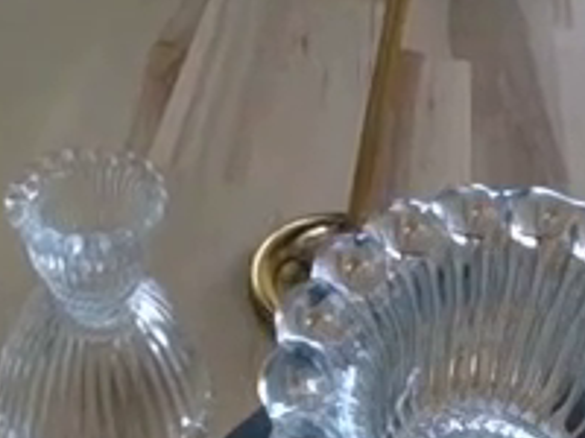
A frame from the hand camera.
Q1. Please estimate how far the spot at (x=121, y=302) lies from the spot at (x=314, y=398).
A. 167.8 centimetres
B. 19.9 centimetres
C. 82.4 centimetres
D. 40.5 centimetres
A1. B

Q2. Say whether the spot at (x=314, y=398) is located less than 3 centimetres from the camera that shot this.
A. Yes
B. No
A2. B

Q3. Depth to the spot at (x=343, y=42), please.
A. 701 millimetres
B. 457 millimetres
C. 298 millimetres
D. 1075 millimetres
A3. B

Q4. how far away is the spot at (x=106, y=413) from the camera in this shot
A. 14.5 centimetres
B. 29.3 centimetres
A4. B

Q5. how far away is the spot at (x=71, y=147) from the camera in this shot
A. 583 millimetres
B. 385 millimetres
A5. B

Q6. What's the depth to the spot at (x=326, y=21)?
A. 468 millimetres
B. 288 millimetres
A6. A

